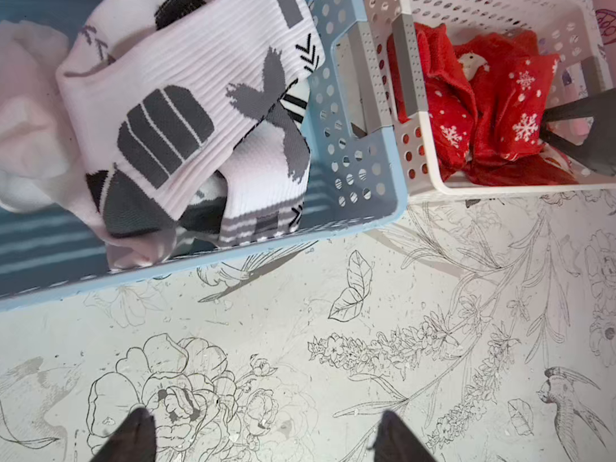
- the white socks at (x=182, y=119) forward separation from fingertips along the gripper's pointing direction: 6.5 inches
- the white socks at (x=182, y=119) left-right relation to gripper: left
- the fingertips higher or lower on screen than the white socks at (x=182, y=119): lower
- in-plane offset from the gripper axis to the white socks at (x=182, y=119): 2.0 inches to the left, then 1.3 inches up
